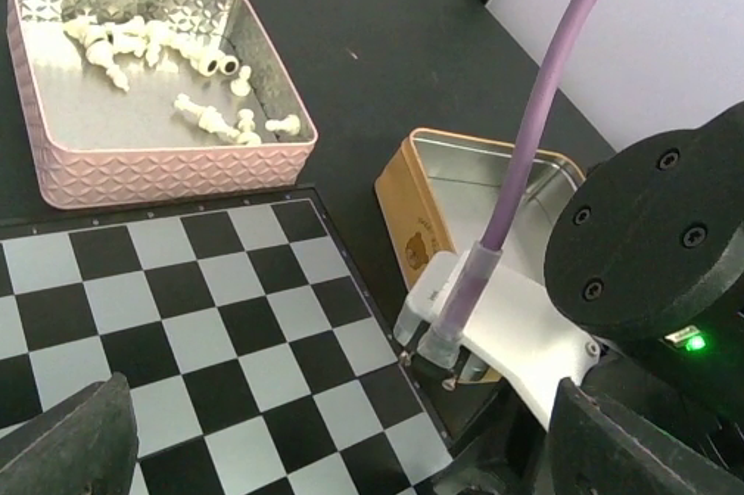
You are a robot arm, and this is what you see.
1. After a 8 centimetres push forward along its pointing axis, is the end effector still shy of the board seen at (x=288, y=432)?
yes
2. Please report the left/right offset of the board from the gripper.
left 3 centimetres
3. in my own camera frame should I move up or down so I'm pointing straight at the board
down
